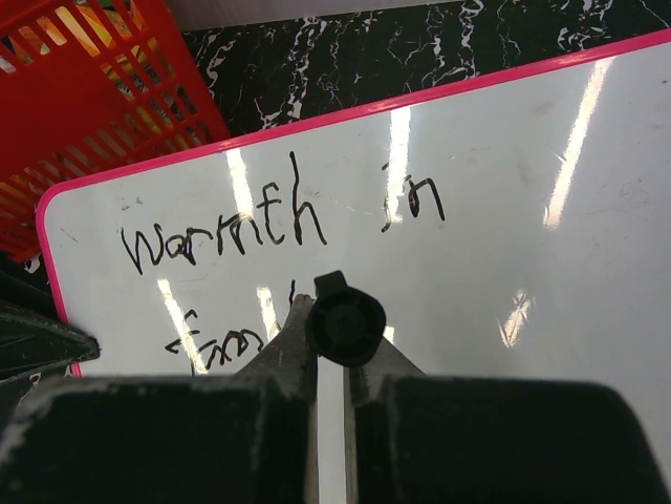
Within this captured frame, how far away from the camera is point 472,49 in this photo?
47.7cm

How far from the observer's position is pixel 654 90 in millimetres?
187

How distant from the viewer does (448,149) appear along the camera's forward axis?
20.8 cm

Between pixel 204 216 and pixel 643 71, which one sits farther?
pixel 204 216

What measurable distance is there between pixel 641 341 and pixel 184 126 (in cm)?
43.2

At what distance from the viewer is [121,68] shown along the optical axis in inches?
14.06

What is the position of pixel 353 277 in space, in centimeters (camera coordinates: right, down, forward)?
(0.8, 1.1, 22.3)

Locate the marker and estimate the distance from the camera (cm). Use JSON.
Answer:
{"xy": [345, 324], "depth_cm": 8.1}

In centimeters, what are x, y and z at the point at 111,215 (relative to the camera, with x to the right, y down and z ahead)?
(-13.9, -2.5, 24.9)

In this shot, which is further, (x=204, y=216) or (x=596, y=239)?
(x=204, y=216)

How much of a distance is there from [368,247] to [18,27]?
1.011 ft

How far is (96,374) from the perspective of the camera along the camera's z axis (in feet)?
0.862

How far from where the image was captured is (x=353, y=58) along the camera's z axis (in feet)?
1.705

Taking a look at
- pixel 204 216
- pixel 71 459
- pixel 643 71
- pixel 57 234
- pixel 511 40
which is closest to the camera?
pixel 71 459

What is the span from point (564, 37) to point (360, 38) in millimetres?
242

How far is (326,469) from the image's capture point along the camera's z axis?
237 mm

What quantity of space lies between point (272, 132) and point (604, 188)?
0.558 feet

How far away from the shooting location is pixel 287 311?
23.3 centimetres
